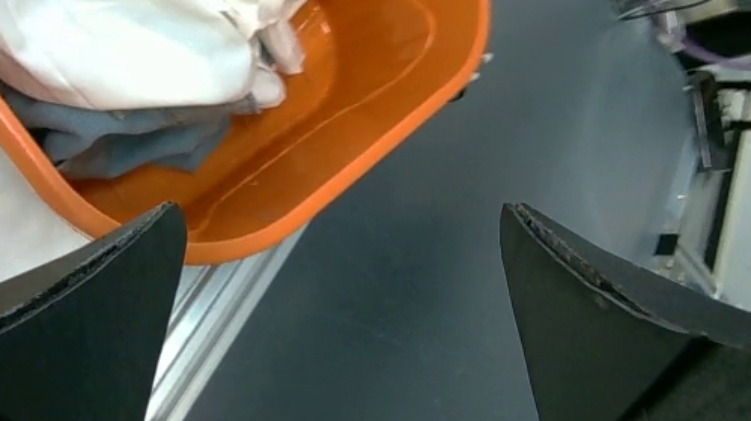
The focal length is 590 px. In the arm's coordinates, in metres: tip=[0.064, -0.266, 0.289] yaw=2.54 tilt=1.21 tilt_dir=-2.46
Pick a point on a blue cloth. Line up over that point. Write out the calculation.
Blue cloth: pixel (91, 143)
Spot straight below the gripper: (96, 253)
Offset right in the picture ≈ -0.033 m
Offset up in the picture ≈ 0.043 m
Picture right, in the arm's axes = (cos(yaw), sin(yaw)) = (cos(2.54), sin(2.54)) = (-0.824, 0.566)
Picture up, in the arm's axes = (-sin(yaw), cos(yaw)) = (-0.566, -0.824)
Move = offset right * picture right + offset up * picture up = -0.033 * (-0.824, 0.566) + 0.043 * (-0.566, -0.824) = (0.003, -0.054) m
Goal = tip + move = (0.064, -0.266) + (0.003, -0.054) = (0.067, -0.320) m
Length of the move = sqrt(0.003^2 + (-0.054)^2) = 0.054 m
Lined up before moving (within 0.02 m)? 0.054 >= 0.02, so no
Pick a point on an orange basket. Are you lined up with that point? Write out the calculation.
Orange basket: pixel (392, 29)
Spot straight below the gripper: (96, 253)
Offset right in the picture ≈ 0.157 m
Offset up in the picture ≈ 0.159 m
Picture right, in the arm's axes = (cos(yaw), sin(yaw)) = (cos(2.54), sin(2.54)) = (-0.824, 0.566)
Picture up, in the arm's axes = (-sin(yaw), cos(yaw)) = (-0.566, -0.824)
Move = offset right * picture right + offset up * picture up = 0.157 * (-0.824, 0.566) + 0.159 * (-0.566, -0.824) = (-0.219, -0.042) m
Goal = tip + move = (0.064, -0.266) + (-0.219, -0.042) = (-0.155, -0.308) m
Length of the move = sqrt((-0.219)^2 + (-0.042)^2) = 0.223 m
Lined up (within 0.02 m)? 0.223 >= 0.02, so no
